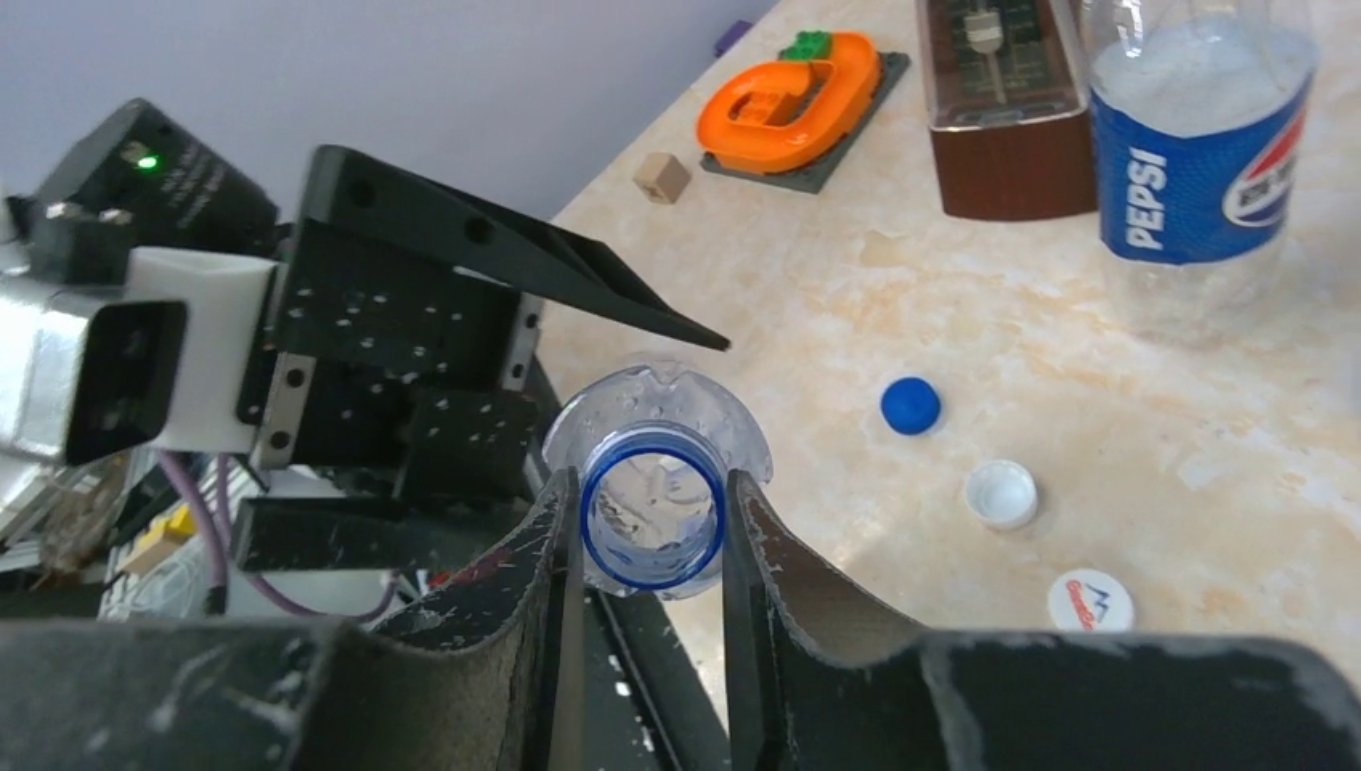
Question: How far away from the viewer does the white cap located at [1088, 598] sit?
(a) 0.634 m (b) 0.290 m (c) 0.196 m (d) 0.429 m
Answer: b

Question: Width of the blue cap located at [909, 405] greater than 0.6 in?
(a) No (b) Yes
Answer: b

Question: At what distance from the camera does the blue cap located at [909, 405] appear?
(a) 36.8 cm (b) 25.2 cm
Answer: a

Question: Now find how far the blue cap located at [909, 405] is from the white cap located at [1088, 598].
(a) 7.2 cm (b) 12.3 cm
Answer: b

